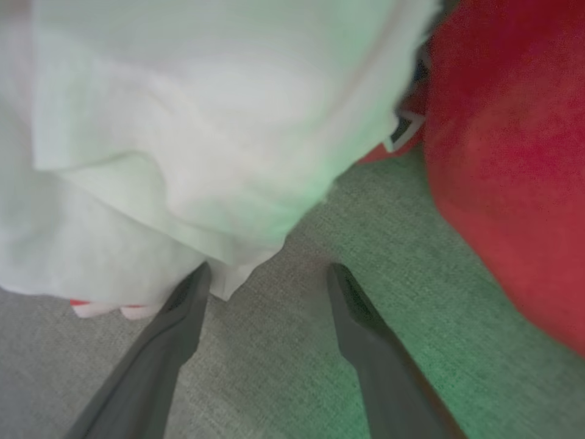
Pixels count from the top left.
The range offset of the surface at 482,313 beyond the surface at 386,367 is 2.0 centimetres.
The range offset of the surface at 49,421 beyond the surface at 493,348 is 2.5 centimetres.
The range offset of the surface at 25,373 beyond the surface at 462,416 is 3.1 centimetres.
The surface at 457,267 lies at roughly 9.2 centimetres from the camera.
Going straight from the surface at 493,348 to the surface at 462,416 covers 2.2 centimetres.
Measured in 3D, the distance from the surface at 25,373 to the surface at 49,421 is 2.4 centimetres.
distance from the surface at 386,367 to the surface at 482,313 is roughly 4.0 centimetres
